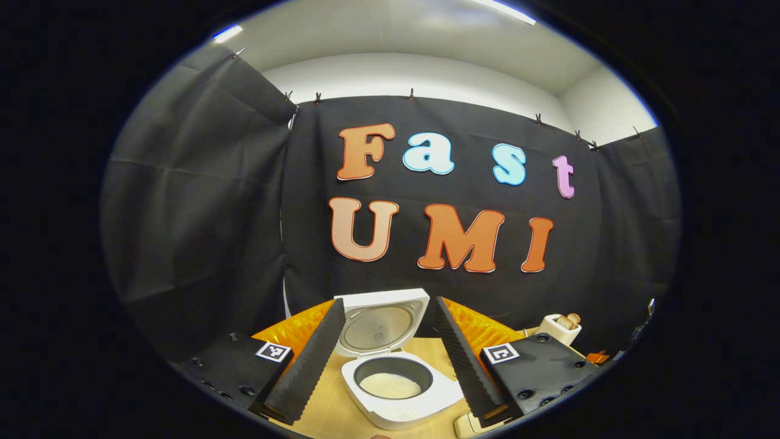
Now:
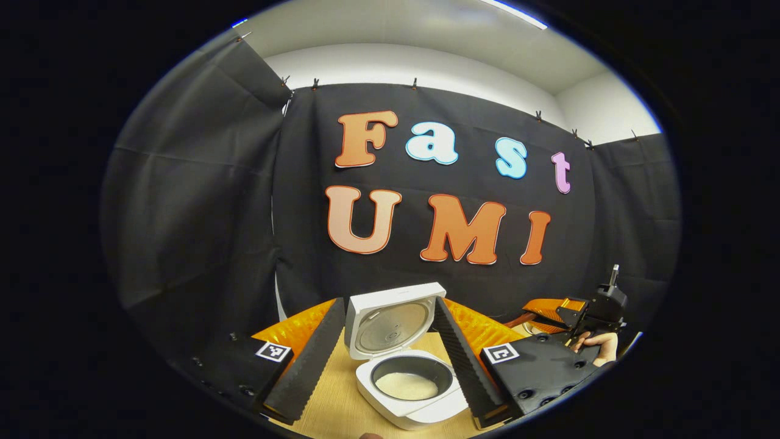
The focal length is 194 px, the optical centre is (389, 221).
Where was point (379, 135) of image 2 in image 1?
[377, 148]
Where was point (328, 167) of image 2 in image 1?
[331, 180]
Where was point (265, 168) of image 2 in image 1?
[273, 181]
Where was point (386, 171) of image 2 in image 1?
[385, 182]
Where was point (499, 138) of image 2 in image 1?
[496, 144]
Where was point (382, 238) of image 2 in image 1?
[381, 246]
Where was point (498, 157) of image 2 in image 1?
[496, 164]
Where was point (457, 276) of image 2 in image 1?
[455, 284]
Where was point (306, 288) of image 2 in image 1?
[312, 293]
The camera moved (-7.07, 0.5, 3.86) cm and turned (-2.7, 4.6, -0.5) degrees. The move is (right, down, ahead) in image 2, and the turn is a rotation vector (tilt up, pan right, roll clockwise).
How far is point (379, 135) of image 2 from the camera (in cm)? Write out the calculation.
Match in image 1: (377, 148)
Lens distortion: too large to triangulate
Depth by eye: about 77.7 cm
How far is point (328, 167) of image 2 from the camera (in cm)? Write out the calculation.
Match in image 1: (331, 180)
Lens distortion: too large to triangulate
Depth by eye: about 78.4 cm
